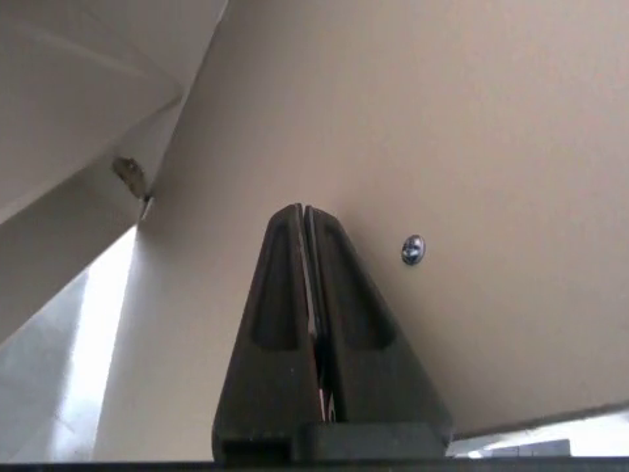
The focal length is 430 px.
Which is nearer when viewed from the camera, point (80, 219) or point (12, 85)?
point (12, 85)

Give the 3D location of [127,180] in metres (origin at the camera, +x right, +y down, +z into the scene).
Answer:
(-0.260, -0.078, 0.571)

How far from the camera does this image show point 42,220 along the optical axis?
57.4 centimetres

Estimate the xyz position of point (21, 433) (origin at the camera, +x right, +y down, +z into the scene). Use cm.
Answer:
(-40.7, 27.5, 54.7)

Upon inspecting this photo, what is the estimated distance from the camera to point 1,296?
1.658 feet

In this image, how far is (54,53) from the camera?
0.396 metres

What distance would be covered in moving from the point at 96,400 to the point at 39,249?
25.1 cm

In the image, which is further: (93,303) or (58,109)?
(93,303)

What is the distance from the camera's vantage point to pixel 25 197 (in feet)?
1.044

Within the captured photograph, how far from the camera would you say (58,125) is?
14.27 inches

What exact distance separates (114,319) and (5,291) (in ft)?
0.634

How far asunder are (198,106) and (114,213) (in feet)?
0.980

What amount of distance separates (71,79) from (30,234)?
275mm

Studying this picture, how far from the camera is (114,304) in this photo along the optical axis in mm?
687

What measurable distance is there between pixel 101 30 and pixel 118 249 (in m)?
0.358

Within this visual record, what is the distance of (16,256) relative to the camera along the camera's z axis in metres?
0.535

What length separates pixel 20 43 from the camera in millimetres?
381

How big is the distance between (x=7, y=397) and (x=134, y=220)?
30.7cm

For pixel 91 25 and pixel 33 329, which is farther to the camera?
pixel 33 329

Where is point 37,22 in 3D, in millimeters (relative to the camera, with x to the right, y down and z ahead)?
(-276, -213, 398)

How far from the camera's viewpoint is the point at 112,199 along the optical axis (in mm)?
621
